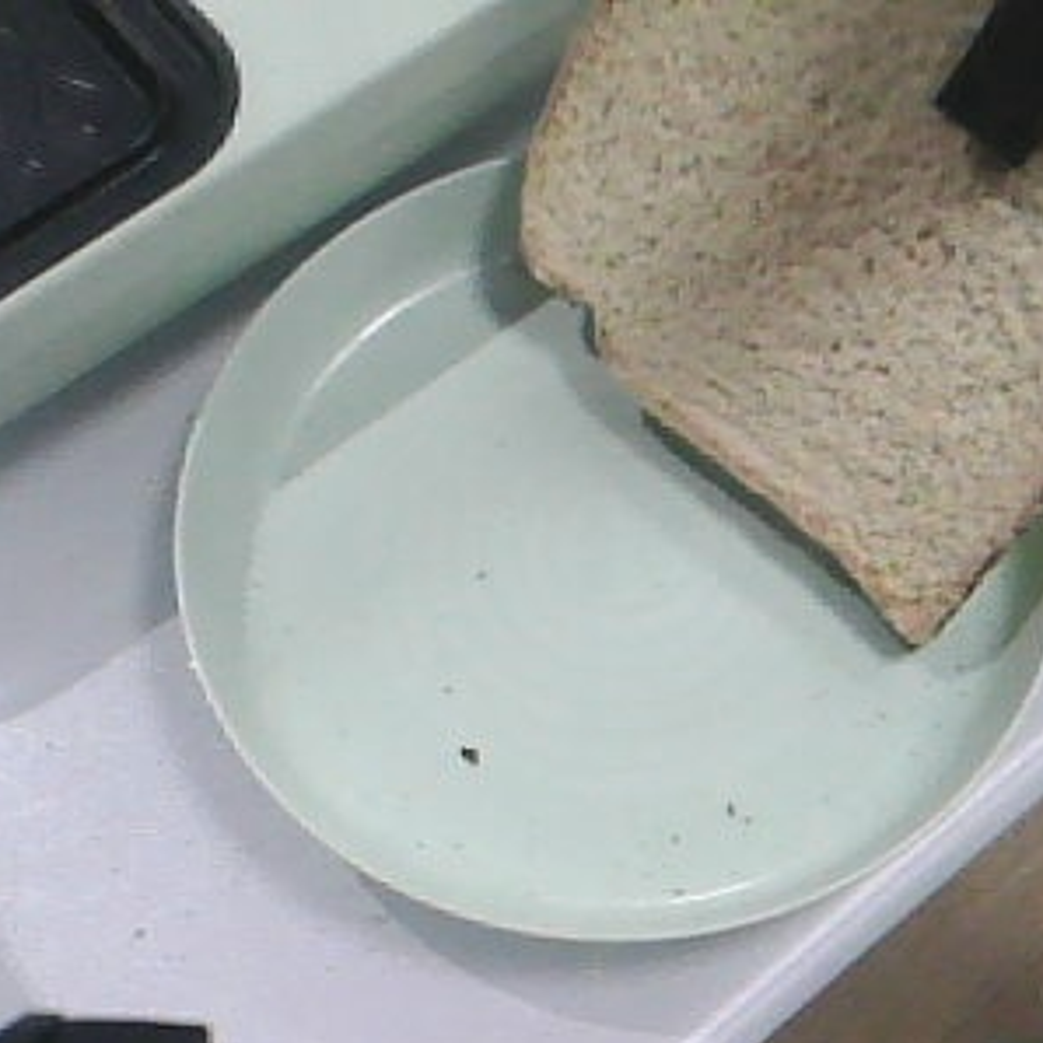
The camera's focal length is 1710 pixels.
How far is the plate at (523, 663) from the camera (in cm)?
36.1
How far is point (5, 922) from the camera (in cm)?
35.1
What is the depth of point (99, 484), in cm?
38.5
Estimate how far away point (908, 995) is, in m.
1.122
